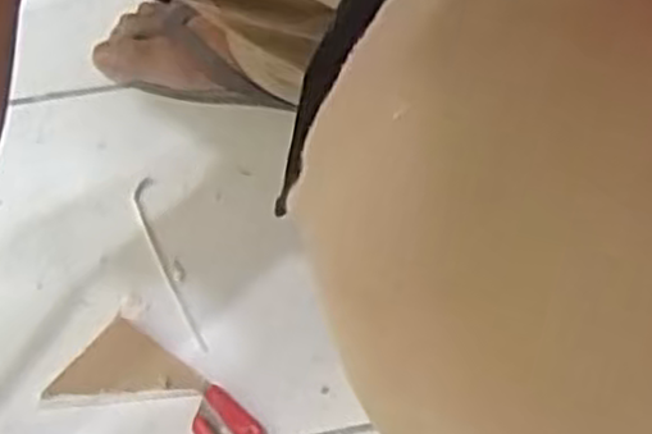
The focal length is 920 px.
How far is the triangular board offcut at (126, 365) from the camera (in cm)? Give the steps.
Edge pixels: (41, 395), (210, 386)
True span ≈ 10.2 cm
Span in the image = √((210 - 41)² + (395 - 386)²) = 169 px
Depth = focal length · true span / span in the image = 920 · 10.2 / 169 = 55.5 cm
